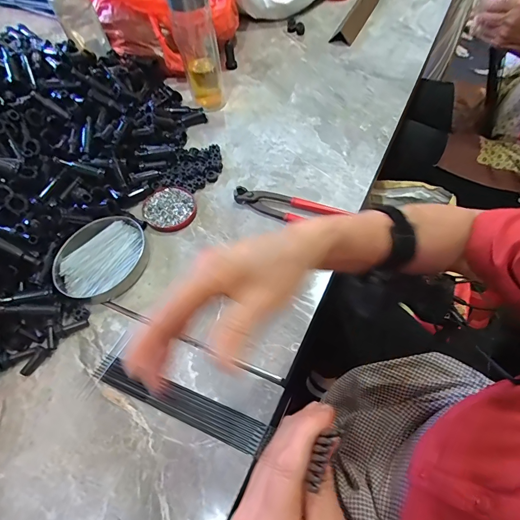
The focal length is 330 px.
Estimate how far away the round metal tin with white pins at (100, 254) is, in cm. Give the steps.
Edge pixels: (53, 261), (148, 261)
Actual span ≈ 13.7 cm
Apparent span = 148 - 53 = 95 px
Distance from the camera = focal length × actual span / apparent span = 330 × 13.7 / 95 = 47.6 cm
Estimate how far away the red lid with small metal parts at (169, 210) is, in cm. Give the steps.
Edge pixels: (141, 210), (196, 210)
Actual span ≈ 8.7 cm
Apparent span = 196 - 141 = 55 px
Distance from the camera = focal length × actual span / apparent span = 330 × 8.7 / 55 = 52.2 cm
